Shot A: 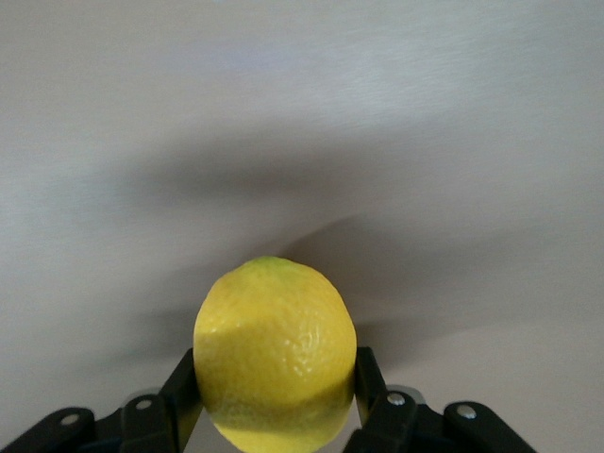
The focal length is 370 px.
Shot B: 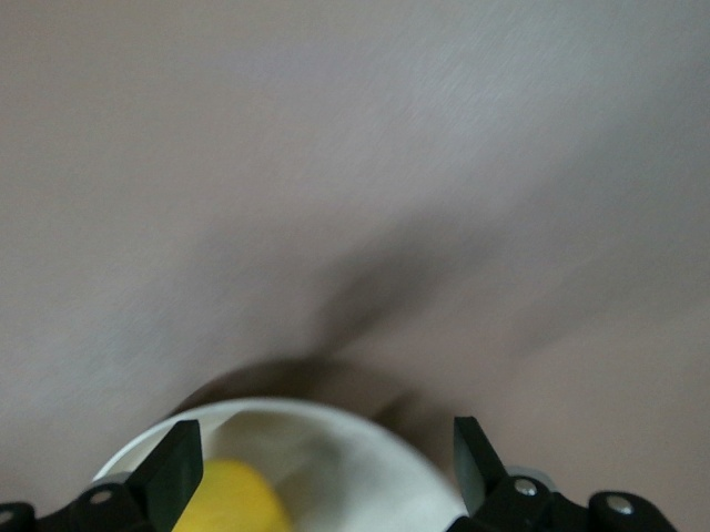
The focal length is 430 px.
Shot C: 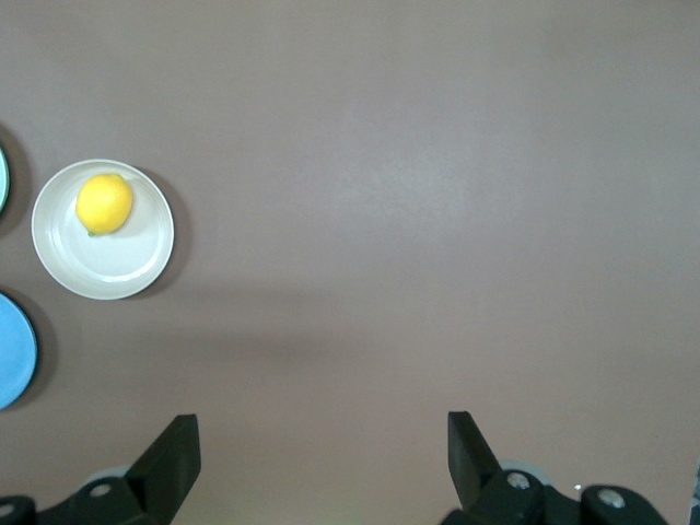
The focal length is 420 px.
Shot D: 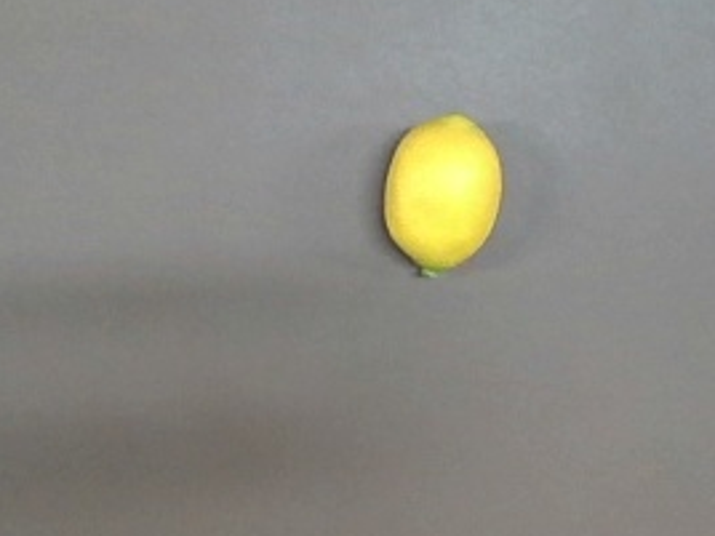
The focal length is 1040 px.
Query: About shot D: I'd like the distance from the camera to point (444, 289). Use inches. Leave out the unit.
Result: 24.3
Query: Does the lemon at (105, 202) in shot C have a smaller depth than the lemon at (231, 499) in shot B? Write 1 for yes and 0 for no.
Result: 0
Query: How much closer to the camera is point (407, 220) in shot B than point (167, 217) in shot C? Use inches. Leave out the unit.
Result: 16.1
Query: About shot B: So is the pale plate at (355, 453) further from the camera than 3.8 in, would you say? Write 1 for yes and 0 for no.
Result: 1
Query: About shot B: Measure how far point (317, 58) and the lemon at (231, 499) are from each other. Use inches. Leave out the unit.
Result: 7.5
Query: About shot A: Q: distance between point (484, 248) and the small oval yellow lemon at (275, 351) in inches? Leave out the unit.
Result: 4.0
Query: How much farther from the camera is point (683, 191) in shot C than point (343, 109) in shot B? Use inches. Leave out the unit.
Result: 17.7
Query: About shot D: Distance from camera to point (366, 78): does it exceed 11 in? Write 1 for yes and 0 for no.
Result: 1
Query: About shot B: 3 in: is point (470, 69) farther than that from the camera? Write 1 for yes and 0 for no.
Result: 1
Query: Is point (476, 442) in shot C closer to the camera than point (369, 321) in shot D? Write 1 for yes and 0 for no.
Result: 1
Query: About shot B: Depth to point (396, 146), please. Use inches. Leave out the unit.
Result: 7.2
